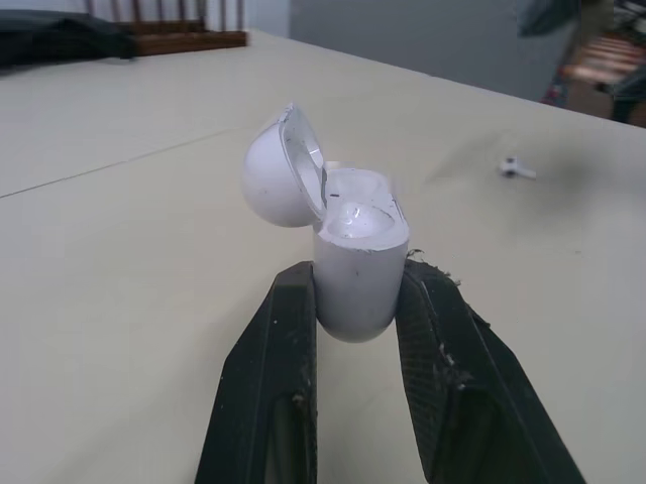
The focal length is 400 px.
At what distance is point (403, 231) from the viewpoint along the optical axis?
0.270 ft

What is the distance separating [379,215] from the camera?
86 mm

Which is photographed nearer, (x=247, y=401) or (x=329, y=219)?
(x=247, y=401)

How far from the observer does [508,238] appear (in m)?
0.23

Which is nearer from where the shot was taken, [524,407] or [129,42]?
[524,407]

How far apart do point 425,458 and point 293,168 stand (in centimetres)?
5.9

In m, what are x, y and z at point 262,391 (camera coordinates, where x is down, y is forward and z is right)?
(0.023, 0.060, -0.009)

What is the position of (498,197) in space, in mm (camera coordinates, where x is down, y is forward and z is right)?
(-32, 276, 122)

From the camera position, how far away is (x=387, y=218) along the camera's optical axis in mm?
85

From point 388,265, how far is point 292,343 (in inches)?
0.99

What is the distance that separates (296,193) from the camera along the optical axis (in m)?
0.08

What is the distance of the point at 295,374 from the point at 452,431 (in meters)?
0.03

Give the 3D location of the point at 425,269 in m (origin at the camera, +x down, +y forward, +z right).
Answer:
(0.006, 0.084, 0.021)

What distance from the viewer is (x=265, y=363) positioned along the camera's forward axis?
6.4 cm

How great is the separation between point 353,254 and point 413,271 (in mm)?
15

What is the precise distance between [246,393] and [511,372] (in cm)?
4.2

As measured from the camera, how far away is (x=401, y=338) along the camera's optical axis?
0.277ft

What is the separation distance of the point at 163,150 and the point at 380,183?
9.23 inches

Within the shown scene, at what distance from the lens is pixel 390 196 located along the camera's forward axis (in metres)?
0.09

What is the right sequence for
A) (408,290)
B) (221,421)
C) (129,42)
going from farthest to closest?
(129,42) > (408,290) > (221,421)

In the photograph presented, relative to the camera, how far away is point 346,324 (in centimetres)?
8.6

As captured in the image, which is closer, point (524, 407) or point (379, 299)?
point (524, 407)

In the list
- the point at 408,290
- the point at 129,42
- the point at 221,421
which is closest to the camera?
the point at 221,421
